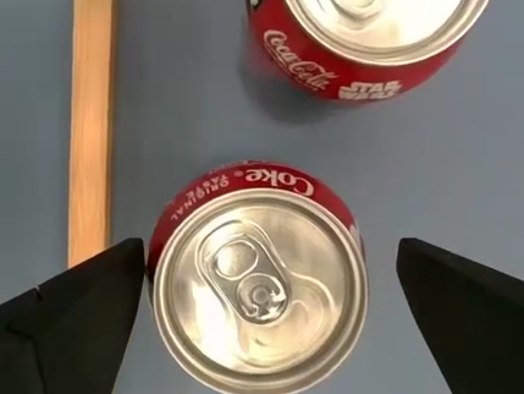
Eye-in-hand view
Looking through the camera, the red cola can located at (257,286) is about 95 mm away.
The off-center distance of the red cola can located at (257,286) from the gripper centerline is 5 mm to the left.
